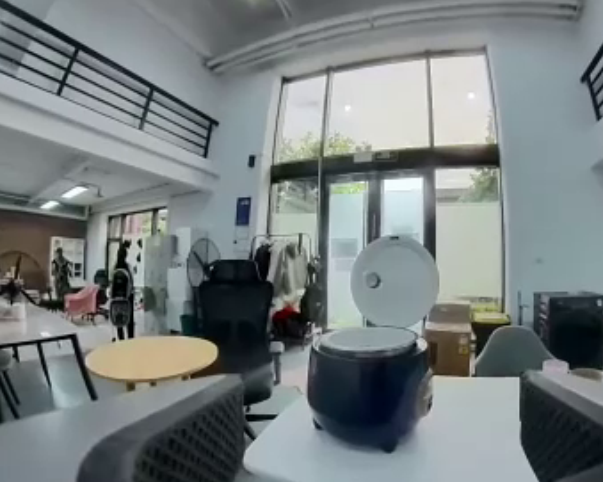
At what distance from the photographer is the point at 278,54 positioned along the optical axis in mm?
4958

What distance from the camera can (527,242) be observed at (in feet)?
8.783

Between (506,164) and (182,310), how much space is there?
6.124 meters

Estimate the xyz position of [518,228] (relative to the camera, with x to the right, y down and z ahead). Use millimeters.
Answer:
(2768, -186, 2762)

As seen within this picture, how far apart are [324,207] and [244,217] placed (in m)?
1.530

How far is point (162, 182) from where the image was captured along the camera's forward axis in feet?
17.596

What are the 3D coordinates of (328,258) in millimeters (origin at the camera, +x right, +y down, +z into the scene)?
(431, 295, 4529)

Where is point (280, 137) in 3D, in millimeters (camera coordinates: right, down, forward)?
(-480, -2032, 5384)

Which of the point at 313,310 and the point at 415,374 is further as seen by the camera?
the point at 313,310

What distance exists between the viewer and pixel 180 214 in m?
6.290

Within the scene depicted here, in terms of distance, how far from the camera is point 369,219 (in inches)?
165.10

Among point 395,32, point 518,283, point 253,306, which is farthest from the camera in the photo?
point 395,32

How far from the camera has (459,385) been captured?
2.469ft

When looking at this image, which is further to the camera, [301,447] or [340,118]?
[340,118]

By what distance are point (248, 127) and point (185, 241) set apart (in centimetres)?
255.7

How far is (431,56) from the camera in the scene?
3914mm

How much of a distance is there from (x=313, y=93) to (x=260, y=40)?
5.000 ft

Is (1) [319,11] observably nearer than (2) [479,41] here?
No

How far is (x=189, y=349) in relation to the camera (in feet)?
4.741

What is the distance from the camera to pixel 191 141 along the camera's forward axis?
5514 mm

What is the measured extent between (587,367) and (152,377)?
3365 mm

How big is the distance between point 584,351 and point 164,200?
8253mm

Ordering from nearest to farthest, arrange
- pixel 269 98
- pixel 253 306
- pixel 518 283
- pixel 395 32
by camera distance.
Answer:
1. pixel 253 306
2. pixel 518 283
3. pixel 395 32
4. pixel 269 98
